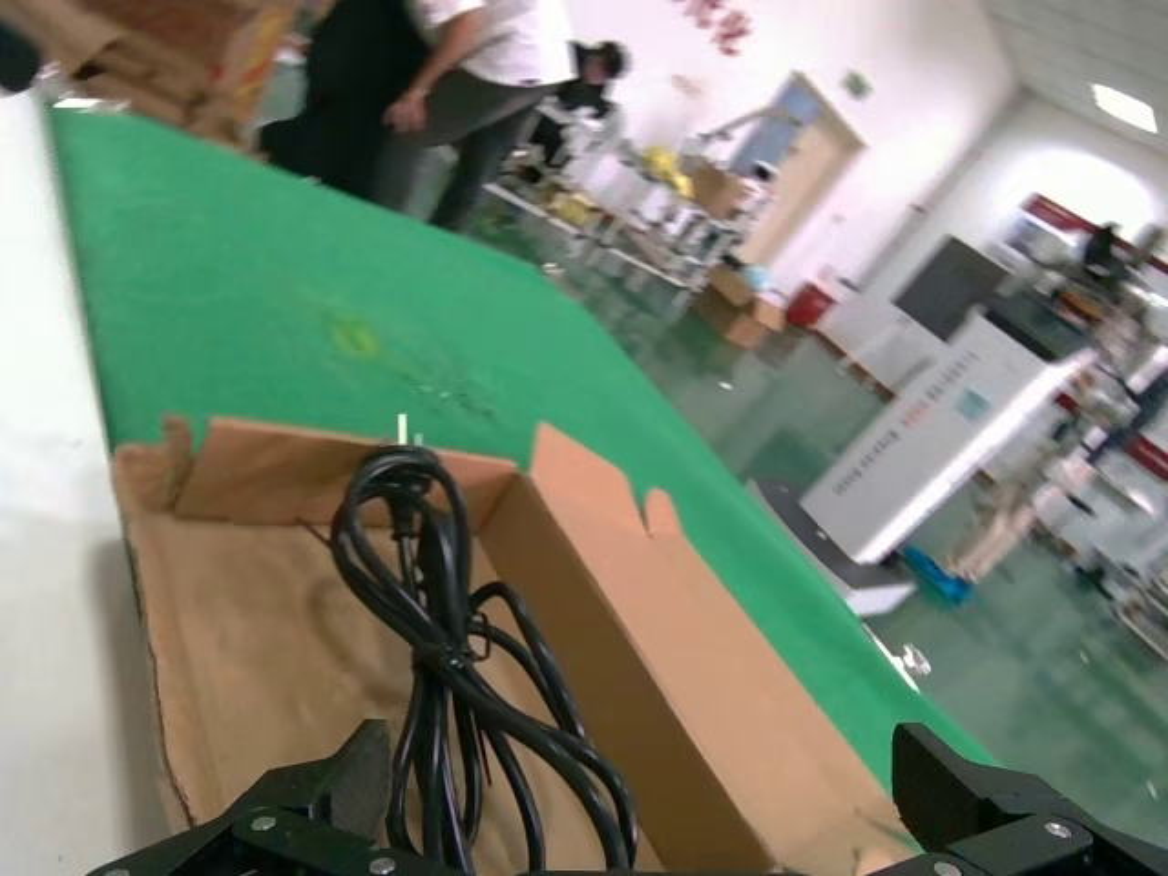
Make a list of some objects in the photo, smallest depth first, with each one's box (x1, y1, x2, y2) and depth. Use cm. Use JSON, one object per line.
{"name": "black power cable", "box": [328, 445, 637, 874], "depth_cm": 26.0}
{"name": "open cardboard box", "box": [115, 420, 909, 876], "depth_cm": 28.4}
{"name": "brown cardboard box", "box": [82, 0, 299, 128], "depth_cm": 142.4}
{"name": "open cardboard box", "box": [0, 0, 299, 144], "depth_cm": 143.2}
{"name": "white robot machine", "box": [759, 292, 1095, 617], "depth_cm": 208.7}
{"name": "blue cloth", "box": [903, 548, 973, 606], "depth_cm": 346.1}
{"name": "brown cardboard box", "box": [690, 162, 745, 219], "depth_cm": 481.6}
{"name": "brown cardboard box", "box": [694, 287, 785, 350], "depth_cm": 530.2}
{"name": "red bucket", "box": [787, 283, 836, 328], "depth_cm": 631.9}

